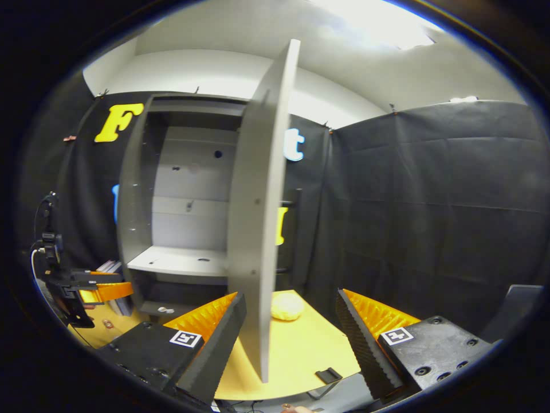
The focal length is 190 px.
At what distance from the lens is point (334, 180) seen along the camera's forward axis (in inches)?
47.04

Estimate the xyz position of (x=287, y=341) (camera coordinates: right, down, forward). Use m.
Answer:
(0.033, 0.536, 0.482)

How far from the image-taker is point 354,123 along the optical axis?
106.7 centimetres

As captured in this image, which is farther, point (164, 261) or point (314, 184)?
point (314, 184)

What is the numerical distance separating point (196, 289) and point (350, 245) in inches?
34.39

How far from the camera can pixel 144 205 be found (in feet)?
1.815

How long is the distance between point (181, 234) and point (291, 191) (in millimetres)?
730

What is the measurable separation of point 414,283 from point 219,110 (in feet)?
3.689

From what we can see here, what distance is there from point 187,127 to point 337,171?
0.971m

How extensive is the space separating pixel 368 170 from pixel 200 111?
922 mm

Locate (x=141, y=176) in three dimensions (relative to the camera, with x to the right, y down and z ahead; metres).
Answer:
(-0.457, -0.116, 0.496)

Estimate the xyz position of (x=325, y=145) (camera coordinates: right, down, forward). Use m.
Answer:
(0.368, -0.517, 1.269)

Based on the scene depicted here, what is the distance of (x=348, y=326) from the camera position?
0.316 ft

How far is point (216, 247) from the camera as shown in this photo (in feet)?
2.458

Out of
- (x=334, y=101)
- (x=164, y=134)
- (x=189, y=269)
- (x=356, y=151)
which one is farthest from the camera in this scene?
(x=334, y=101)

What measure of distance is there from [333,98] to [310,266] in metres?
1.746

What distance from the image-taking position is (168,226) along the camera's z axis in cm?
66.9

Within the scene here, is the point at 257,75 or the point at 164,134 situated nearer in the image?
the point at 164,134

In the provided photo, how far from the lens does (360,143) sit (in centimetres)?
102.2

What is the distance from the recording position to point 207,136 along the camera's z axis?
72.7 centimetres

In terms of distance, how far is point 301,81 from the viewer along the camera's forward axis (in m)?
1.365

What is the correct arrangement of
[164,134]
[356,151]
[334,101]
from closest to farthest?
[164,134]
[356,151]
[334,101]

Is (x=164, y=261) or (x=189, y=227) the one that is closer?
(x=164, y=261)
